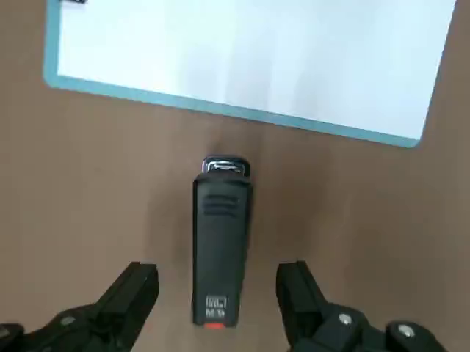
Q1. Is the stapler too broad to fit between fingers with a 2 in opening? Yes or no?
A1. no

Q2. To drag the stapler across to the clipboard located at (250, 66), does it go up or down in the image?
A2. up

